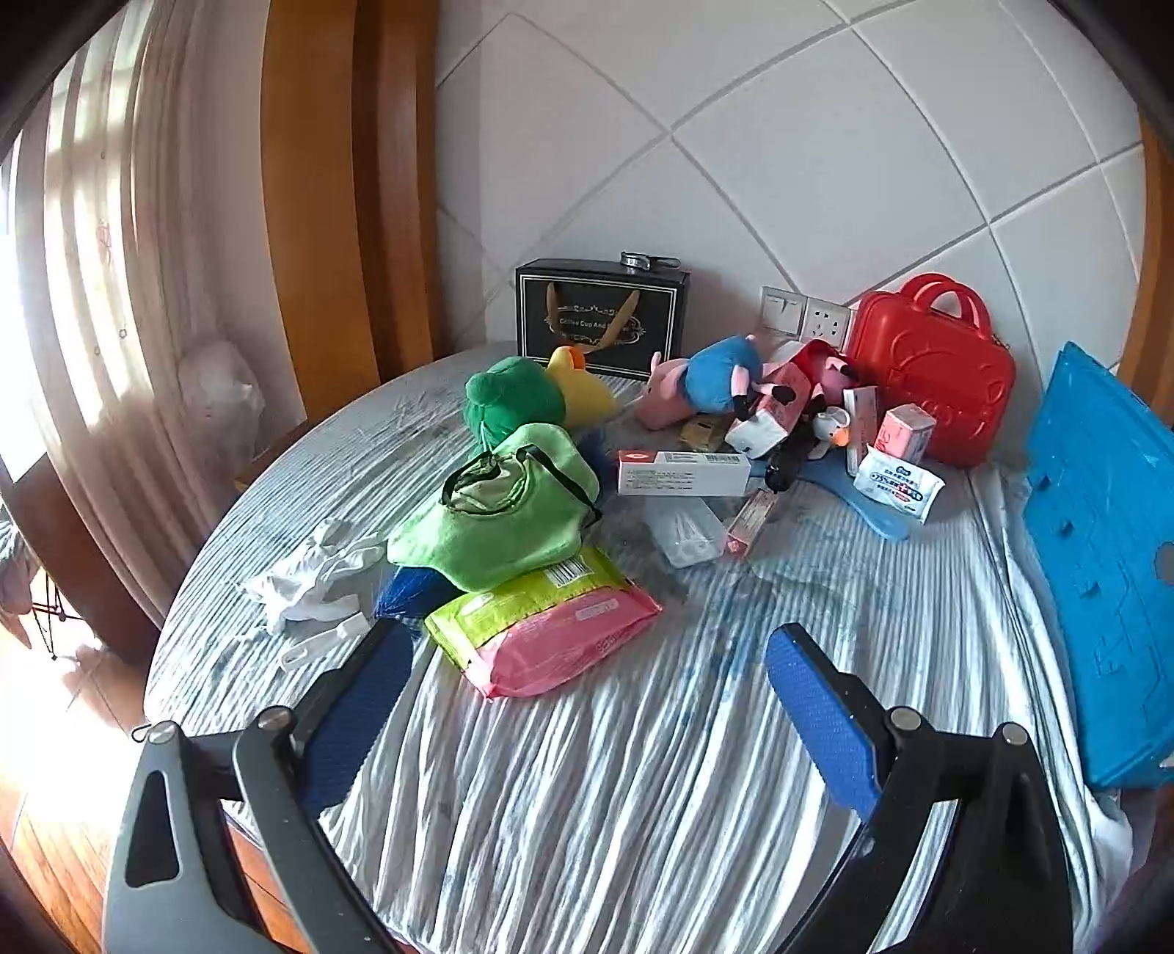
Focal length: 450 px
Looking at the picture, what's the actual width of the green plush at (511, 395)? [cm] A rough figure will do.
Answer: 8 cm
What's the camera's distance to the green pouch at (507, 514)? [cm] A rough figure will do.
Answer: 40 cm
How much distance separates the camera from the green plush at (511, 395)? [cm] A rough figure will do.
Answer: 48 cm
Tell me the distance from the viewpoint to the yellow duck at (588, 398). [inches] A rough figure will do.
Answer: 22 in
